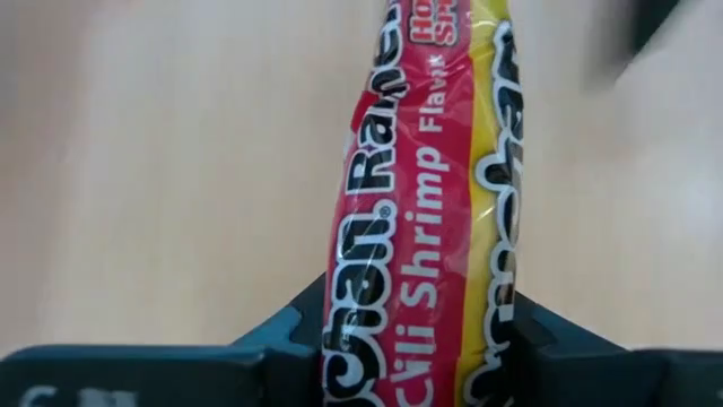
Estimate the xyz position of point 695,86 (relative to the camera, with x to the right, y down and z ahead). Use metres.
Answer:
(0.175, -0.064, 0.192)

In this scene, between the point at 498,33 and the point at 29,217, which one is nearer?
the point at 498,33

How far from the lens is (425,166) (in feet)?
0.21

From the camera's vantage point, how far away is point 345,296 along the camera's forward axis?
0.200 feet

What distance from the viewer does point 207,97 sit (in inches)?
7.25

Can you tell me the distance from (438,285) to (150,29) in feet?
0.68

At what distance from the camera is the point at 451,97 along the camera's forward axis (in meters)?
0.07

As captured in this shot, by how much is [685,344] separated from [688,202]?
69 mm

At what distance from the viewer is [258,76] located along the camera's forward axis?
0.19 m

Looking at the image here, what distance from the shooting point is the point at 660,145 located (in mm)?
186

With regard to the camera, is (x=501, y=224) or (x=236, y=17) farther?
(x=236, y=17)

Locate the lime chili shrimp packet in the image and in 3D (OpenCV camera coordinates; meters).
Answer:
(424, 215), at (0.010, 0.001, 0.063)

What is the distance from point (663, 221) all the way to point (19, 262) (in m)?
0.31

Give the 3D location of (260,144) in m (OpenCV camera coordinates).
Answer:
(-0.052, -0.031, 0.181)

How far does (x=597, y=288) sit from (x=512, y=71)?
0.480 feet

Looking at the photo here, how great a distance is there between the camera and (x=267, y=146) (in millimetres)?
181

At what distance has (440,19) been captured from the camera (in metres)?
0.07
